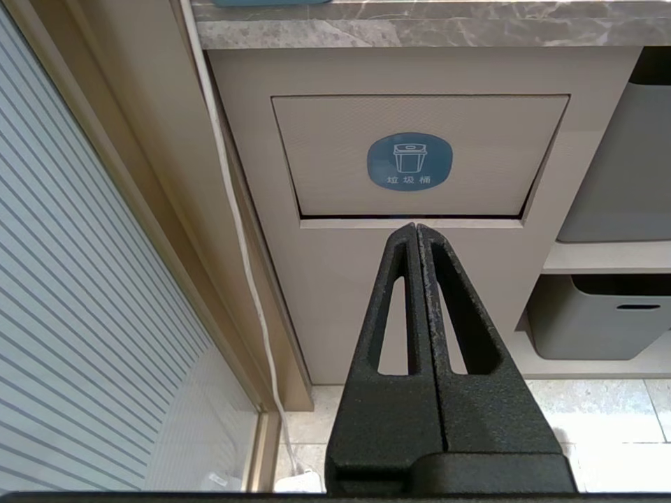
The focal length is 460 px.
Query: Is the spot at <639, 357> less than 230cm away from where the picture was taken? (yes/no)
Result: Yes.
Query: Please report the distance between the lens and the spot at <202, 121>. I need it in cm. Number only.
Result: 44.3
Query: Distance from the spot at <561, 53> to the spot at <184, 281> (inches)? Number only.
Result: 18.9
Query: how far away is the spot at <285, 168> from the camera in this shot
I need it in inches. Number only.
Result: 21.5
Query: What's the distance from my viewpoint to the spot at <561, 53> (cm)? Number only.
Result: 40.3
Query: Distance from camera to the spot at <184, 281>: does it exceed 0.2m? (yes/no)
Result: Yes.
